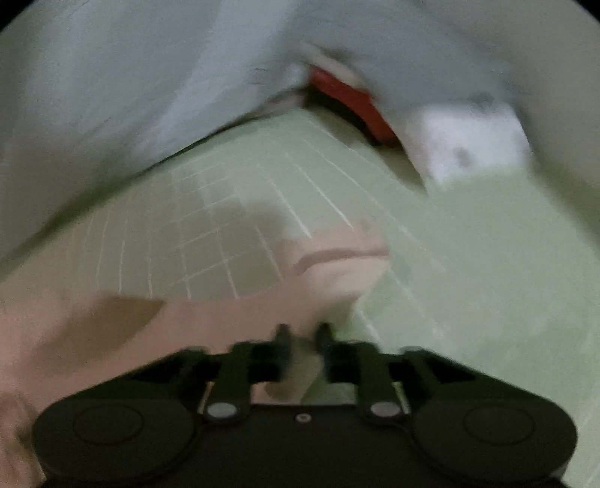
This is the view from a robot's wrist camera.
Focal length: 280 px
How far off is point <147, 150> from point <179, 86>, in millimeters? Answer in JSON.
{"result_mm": 107}
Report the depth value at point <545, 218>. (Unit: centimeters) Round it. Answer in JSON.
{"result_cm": 22}
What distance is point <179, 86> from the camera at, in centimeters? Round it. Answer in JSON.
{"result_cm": 30}
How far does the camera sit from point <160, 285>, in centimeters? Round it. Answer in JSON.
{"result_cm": 21}
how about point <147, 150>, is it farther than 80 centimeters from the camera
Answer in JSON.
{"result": false}
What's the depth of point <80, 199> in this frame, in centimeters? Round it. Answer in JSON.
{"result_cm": 32}
